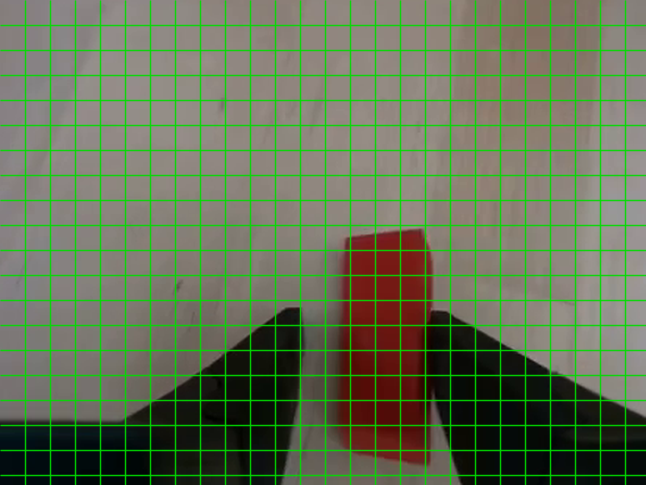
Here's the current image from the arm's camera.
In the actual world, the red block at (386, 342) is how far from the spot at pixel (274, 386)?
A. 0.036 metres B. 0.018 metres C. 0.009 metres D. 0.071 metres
A
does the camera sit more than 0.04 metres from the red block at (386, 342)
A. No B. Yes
B
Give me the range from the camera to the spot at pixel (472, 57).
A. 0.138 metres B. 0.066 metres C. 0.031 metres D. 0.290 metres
A
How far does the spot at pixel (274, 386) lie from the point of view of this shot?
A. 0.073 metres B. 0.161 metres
A
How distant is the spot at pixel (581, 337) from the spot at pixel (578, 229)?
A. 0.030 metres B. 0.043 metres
A
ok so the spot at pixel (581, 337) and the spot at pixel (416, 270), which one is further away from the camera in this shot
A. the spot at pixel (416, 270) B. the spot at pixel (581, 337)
B
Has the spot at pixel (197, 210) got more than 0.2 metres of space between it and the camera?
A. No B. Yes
A
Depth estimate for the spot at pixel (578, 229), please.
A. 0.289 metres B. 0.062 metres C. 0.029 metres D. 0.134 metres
D
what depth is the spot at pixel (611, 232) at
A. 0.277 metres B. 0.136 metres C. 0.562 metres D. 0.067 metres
B
